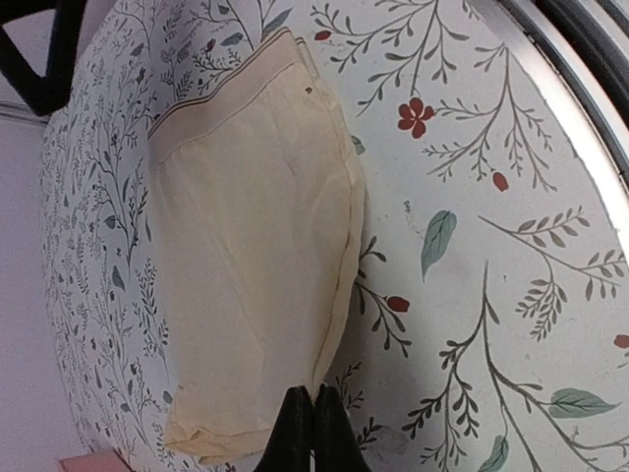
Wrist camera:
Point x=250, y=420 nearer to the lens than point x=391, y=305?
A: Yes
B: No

B: No

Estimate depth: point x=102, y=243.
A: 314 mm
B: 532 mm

A: 314 mm

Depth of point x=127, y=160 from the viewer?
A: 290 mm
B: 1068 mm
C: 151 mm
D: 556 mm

A: 290 mm

